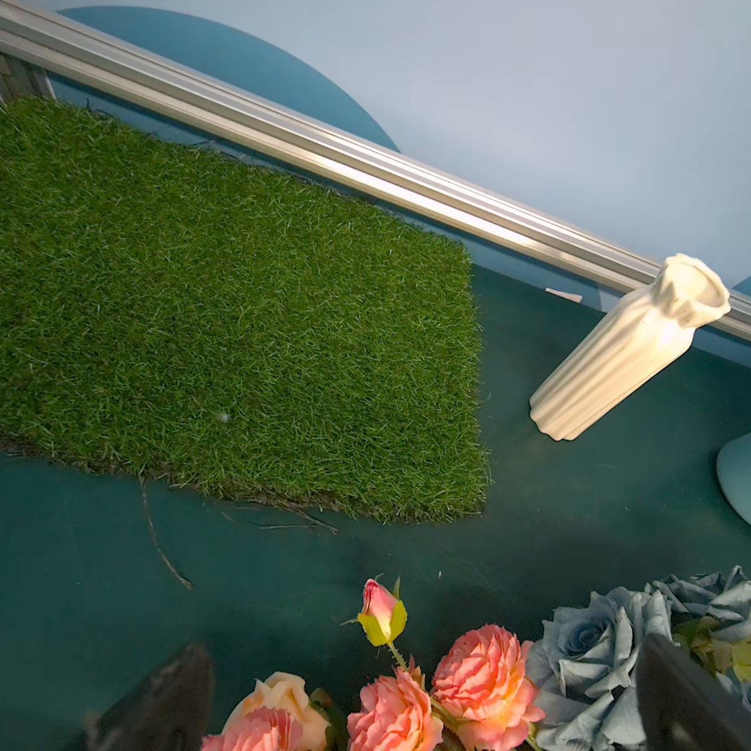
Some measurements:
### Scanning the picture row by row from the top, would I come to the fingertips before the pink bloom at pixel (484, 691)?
yes

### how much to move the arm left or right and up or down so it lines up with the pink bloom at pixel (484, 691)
right by 35mm, down by 161mm

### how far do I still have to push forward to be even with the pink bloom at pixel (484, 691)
86mm

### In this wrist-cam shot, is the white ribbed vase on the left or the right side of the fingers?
right

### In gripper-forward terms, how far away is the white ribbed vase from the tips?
215mm

